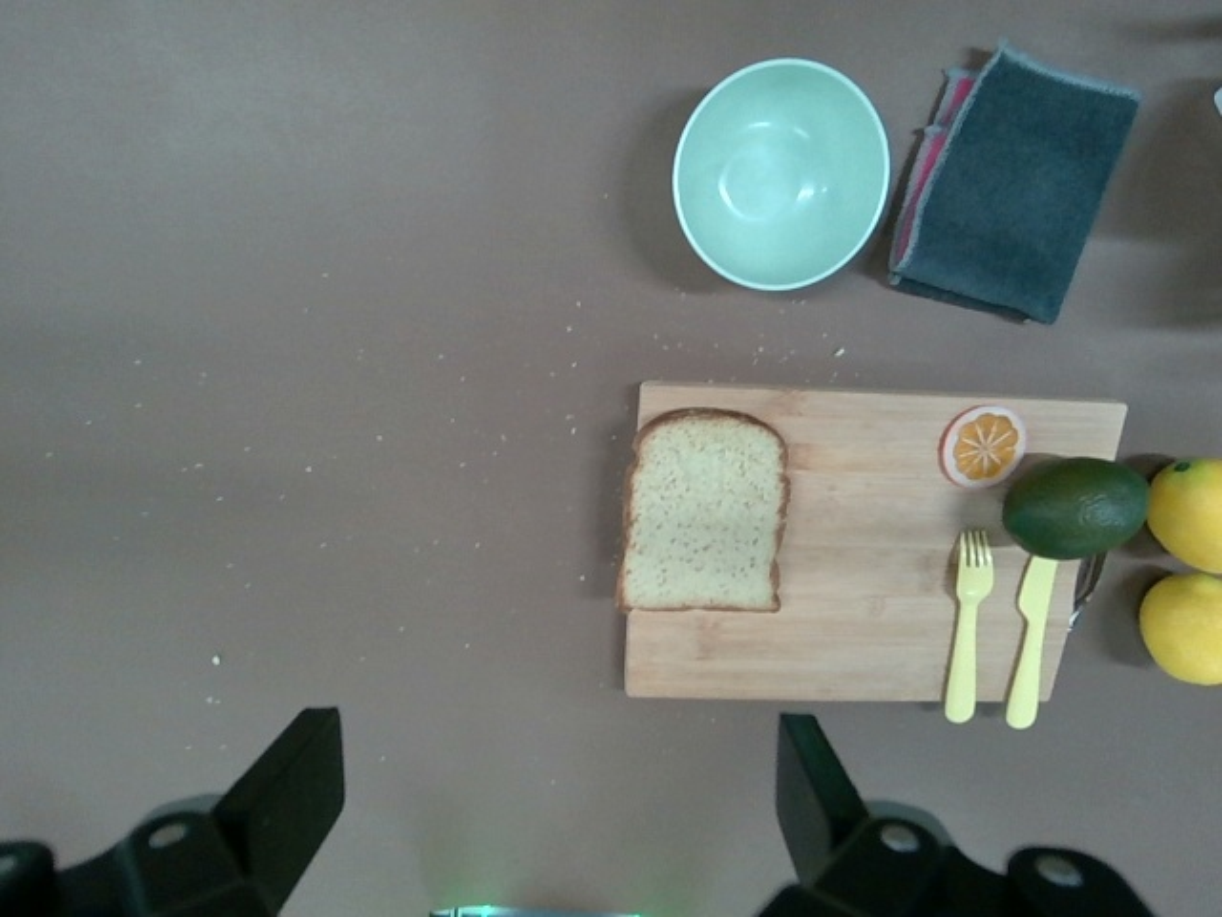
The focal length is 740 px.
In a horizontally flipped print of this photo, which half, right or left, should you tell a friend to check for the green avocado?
Left

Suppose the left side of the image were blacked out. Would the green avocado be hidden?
No

